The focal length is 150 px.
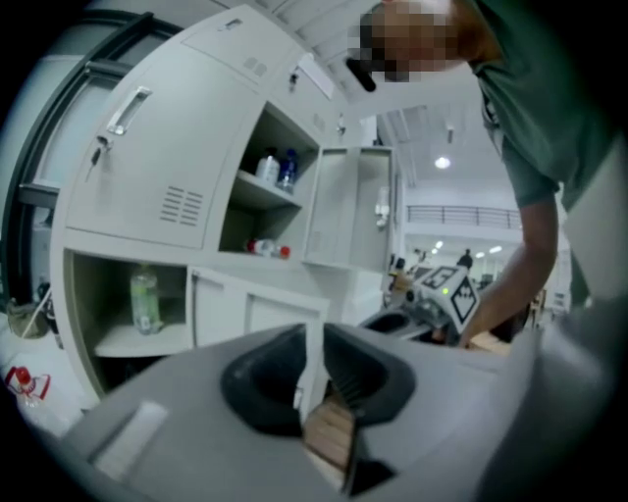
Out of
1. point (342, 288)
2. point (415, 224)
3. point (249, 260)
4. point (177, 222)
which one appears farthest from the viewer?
point (415, 224)

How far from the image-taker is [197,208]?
0.220 m

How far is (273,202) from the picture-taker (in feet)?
1.628

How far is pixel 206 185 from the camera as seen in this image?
8.89 inches

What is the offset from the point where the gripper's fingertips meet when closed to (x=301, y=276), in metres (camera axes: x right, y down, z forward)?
(-0.047, 0.024, 0.333)

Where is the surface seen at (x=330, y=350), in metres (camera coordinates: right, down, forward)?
(0.011, 0.073, 0.096)

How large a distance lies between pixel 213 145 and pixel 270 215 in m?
0.385

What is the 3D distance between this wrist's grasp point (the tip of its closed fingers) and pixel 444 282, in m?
0.185

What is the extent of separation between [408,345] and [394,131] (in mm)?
5281

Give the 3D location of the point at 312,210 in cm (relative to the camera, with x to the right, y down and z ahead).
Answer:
(-0.7, -12.9, 46.2)

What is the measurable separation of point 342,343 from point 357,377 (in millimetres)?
22

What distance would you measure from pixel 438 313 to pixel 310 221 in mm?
398

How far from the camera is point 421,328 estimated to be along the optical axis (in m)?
0.152

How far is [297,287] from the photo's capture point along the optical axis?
43.1 cm

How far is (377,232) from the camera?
40.1 cm

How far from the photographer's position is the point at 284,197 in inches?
17.23

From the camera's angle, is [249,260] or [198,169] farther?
[249,260]

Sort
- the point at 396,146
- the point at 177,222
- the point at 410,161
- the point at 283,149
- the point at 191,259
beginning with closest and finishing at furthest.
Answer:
1. the point at 177,222
2. the point at 191,259
3. the point at 283,149
4. the point at 396,146
5. the point at 410,161

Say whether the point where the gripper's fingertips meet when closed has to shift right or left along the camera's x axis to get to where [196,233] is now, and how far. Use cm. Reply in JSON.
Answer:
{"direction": "left", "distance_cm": 21.9}

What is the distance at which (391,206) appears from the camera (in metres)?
0.390

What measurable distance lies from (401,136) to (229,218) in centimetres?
519.6

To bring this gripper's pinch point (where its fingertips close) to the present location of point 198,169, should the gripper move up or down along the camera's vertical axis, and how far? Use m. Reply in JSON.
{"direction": "up", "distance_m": 0.202}

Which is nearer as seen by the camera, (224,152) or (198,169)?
(198,169)

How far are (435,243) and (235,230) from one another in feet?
21.418

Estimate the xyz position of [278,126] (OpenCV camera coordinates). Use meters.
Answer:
(-0.116, -0.397, 0.386)

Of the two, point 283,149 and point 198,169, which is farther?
point 283,149

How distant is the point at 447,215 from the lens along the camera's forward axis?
175.69 inches
